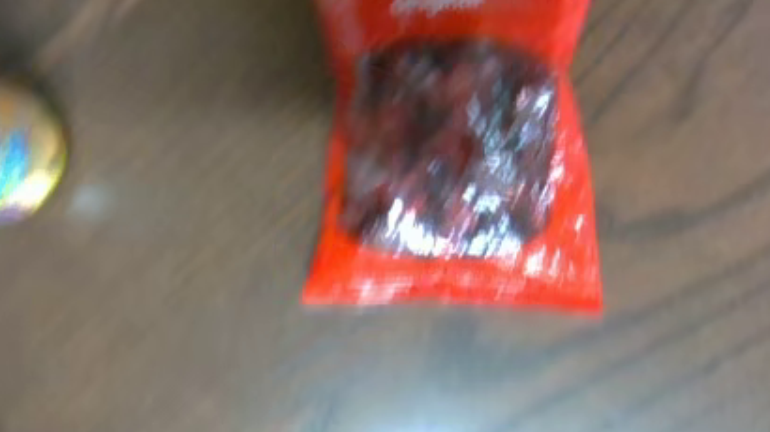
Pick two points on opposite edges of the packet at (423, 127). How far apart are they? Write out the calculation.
Real size: about 8.8 cm
Opposite edges: (335, 127), (579, 127)
Size in pixels = 579 - 335 = 244 px
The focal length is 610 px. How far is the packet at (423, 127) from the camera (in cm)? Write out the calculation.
Depth = focal length * real size / size in pixels = 610 * 8.8 / 244 = 22.0 cm
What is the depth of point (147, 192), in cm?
25.7
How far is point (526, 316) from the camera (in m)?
0.24
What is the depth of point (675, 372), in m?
0.24
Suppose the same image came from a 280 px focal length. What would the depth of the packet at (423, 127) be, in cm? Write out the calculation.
Depth = focal length * real size / size in pixels = 280 * 8.8 / 244 = 10.1 cm
